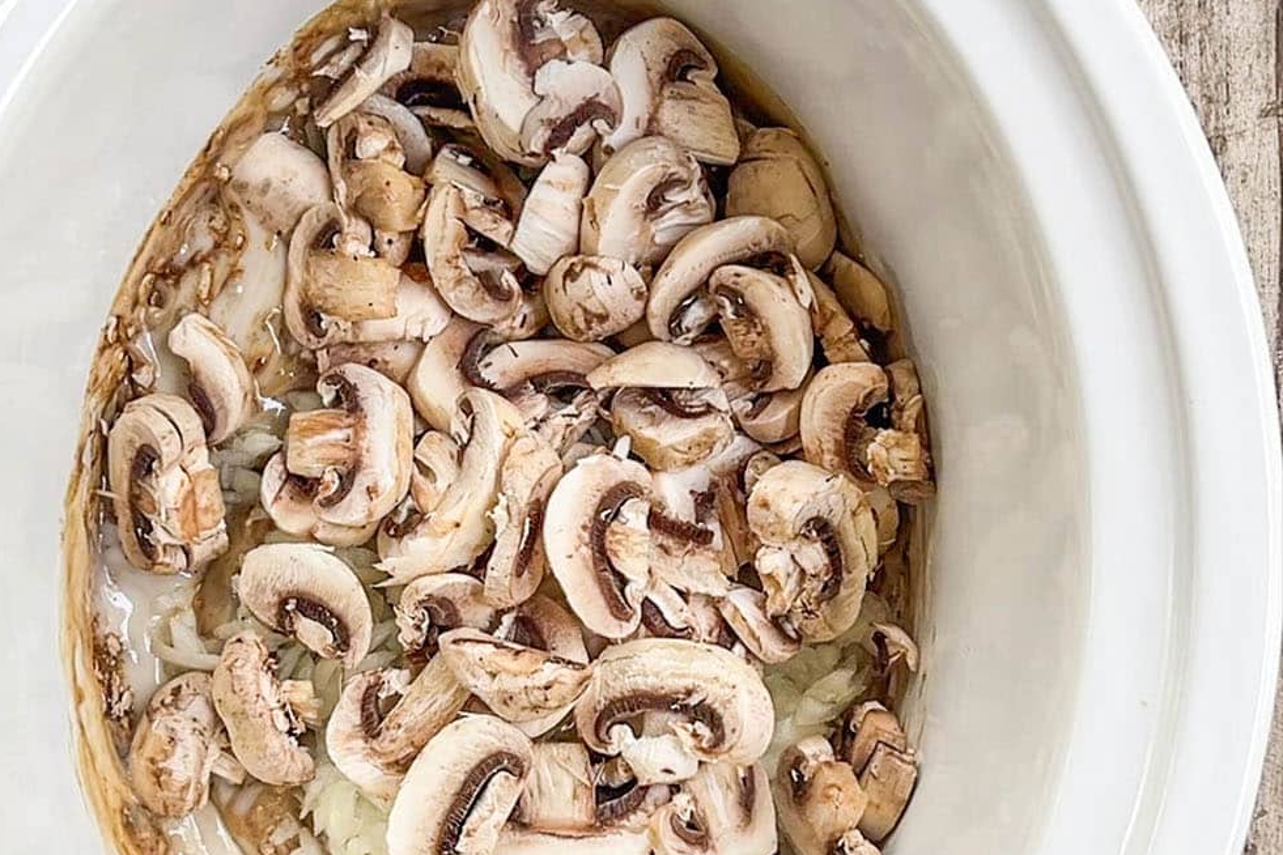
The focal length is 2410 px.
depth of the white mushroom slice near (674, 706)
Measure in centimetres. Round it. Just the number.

51

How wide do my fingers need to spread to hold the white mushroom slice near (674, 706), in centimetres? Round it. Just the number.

3

